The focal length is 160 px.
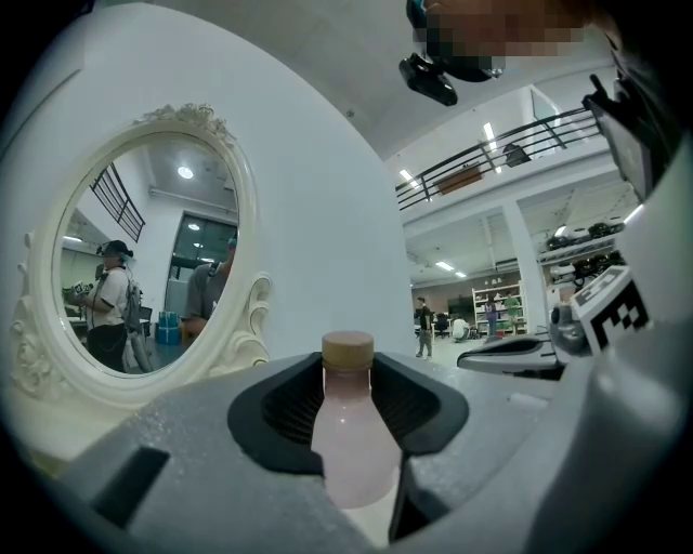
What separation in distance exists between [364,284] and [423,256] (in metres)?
4.231

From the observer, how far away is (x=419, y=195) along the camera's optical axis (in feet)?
10.112

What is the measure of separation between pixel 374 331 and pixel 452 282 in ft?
19.008

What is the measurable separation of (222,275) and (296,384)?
316 mm

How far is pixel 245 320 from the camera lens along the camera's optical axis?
29.2cm

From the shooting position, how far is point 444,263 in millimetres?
4367

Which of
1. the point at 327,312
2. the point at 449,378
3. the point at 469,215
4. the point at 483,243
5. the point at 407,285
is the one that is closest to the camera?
the point at 449,378

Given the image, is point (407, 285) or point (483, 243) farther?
point (483, 243)

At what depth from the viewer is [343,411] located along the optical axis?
9.4 cm

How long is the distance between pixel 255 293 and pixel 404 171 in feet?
16.072

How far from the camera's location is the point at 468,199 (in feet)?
6.887

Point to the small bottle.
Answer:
(348,445)

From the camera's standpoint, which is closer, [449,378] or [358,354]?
[449,378]

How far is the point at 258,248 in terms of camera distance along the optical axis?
0.347 metres

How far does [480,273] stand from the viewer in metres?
5.020

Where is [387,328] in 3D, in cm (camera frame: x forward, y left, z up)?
(64.7, -16.8, -22.3)

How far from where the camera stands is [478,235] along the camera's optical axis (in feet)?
9.877

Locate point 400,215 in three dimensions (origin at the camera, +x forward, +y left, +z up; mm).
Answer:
(977, -340, 376)
